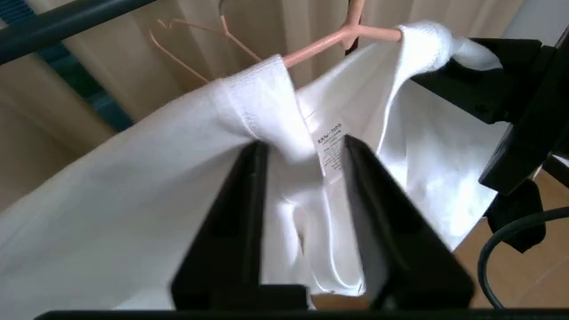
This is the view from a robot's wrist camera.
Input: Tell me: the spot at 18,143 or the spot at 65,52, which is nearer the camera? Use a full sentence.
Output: The spot at 18,143 and the spot at 65,52 differ in depth, and the closer of them is the spot at 65,52.
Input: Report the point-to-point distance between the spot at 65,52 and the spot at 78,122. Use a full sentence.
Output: A straight line from the spot at 65,52 to the spot at 78,122 would be 16 cm long.
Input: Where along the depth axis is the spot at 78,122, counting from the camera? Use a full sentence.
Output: The camera sees the spot at 78,122 at a depth of 56 cm.
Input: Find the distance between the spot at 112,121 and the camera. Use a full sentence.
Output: From where the picture was taken, the spot at 112,121 is about 59 cm away.
